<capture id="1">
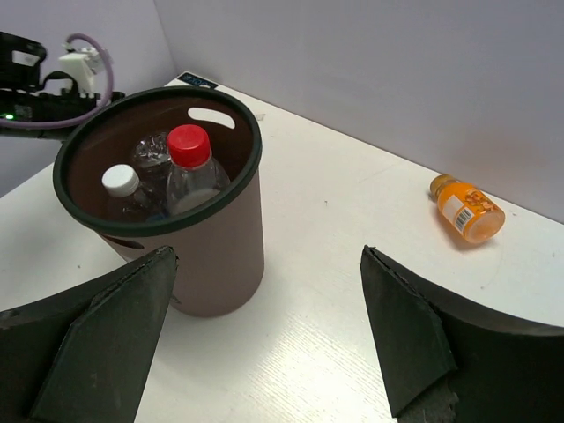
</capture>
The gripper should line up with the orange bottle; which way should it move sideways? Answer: Right
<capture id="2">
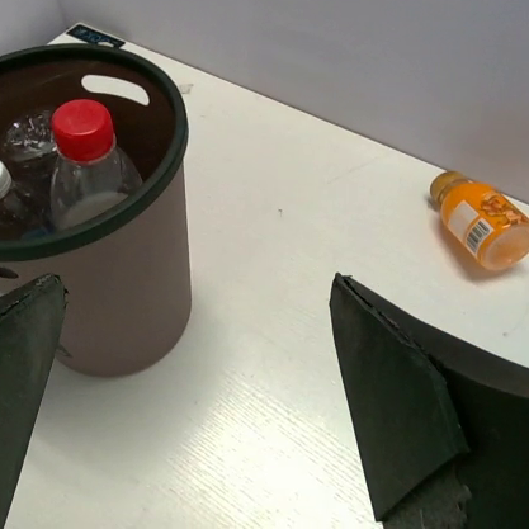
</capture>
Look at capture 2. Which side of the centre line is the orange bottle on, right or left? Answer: Right
